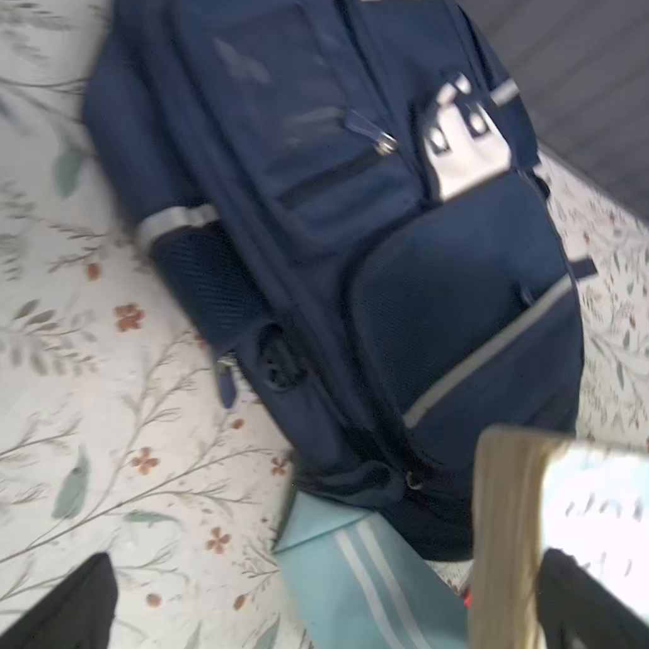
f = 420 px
The planar move that aligns the end effector with the bag located at (307, 120) is 0.6 centimeters left and 7.9 centimeters up.
The camera sees the bag located at (307, 120) at a depth of 28.3 centimeters.
